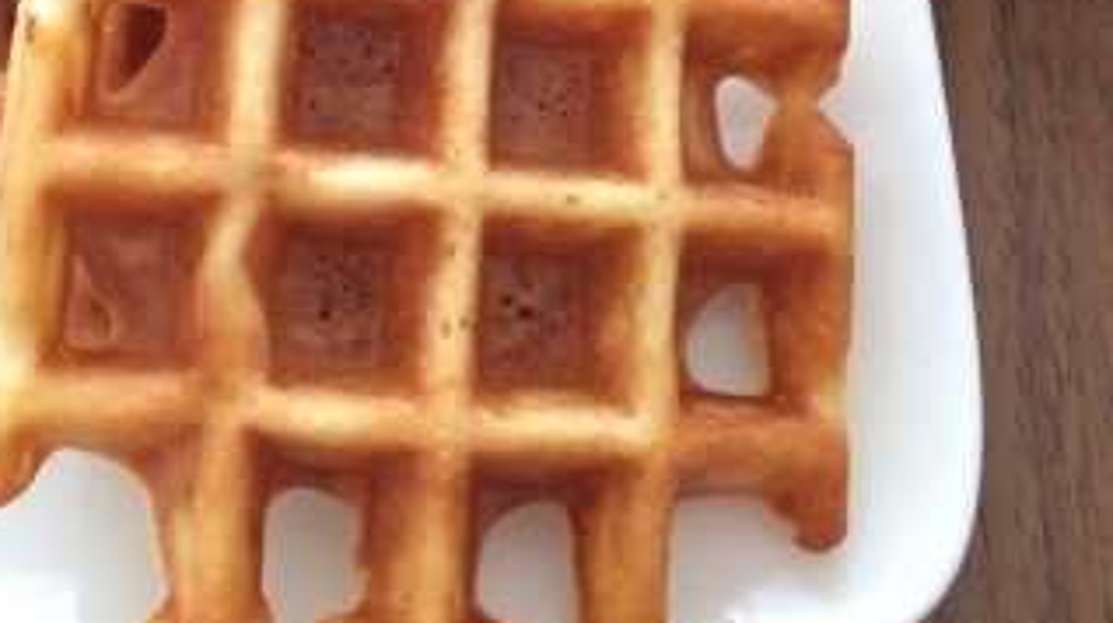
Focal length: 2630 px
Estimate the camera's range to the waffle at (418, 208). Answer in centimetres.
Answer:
Depth: 29.6 cm.
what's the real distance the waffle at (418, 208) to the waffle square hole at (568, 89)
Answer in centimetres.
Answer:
3.2 cm or so.
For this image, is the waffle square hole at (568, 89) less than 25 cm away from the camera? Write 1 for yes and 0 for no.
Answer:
0
